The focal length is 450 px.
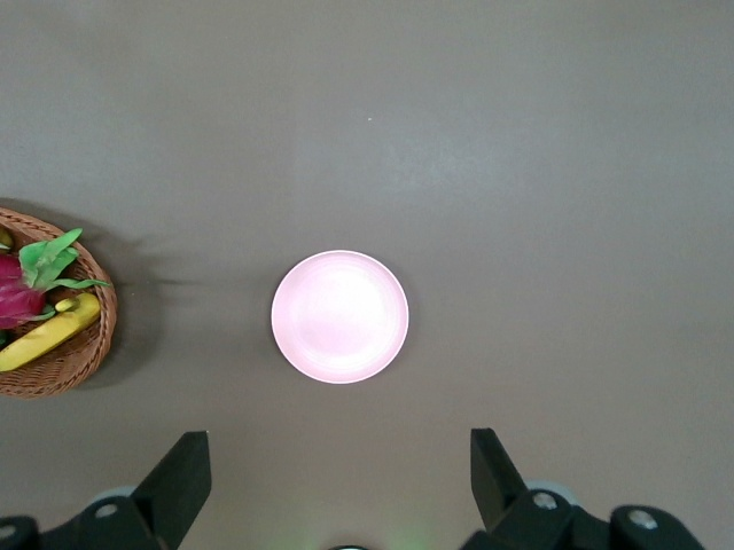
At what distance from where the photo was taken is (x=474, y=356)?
2.218 ft

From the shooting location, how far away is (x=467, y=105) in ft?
2.04

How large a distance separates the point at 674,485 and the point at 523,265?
0.45m

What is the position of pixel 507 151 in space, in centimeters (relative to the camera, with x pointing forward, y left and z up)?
(63.4, -19.7, 18.0)

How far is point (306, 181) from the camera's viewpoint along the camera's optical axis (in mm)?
630

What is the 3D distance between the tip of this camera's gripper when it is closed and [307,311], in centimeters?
49.0

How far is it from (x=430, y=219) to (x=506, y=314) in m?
0.18

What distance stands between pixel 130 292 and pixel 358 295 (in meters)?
0.33

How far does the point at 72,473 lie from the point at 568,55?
96.3 centimetres

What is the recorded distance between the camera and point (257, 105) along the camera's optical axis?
613mm

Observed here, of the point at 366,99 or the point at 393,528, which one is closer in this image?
the point at 366,99

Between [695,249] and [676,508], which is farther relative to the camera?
[676,508]

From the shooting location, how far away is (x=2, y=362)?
580mm

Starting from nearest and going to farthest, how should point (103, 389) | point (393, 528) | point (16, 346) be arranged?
point (16, 346), point (103, 389), point (393, 528)

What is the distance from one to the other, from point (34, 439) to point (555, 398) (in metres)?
0.80

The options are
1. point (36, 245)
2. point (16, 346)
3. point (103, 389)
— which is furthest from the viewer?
point (103, 389)

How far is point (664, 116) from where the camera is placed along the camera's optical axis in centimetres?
63.5

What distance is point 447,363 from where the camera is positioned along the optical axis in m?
0.68

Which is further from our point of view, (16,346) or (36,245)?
(16,346)

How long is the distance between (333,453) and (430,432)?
0.510 feet

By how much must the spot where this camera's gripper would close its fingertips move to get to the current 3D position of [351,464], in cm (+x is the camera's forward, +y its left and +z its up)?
(53.1, 1.8, -23.5)

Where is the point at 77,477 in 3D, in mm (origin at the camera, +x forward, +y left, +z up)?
(681, 453, -311)

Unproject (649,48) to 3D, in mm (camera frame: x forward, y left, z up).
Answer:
(620, -395, 323)

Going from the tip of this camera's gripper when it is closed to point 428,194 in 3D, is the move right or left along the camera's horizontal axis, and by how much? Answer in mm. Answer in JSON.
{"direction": "right", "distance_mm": 95}

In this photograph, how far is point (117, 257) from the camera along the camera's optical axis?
2.086 feet

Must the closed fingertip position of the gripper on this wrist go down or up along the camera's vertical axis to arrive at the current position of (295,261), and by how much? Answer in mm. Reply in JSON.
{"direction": "up", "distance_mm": 82}

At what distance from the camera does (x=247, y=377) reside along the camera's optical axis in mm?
668
